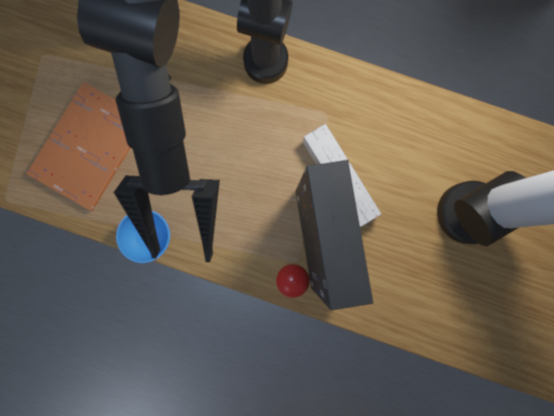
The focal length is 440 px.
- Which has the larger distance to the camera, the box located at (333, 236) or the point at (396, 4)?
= point at (396, 4)
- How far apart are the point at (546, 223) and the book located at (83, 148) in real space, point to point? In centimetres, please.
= 77.2
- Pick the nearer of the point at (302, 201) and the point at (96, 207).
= point at (302, 201)
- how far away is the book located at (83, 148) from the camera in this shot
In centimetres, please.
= 83.1
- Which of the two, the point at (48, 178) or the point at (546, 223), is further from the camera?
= point at (48, 178)
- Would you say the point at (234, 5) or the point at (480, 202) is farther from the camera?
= point at (234, 5)
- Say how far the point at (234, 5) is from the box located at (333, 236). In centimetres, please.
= 134.0
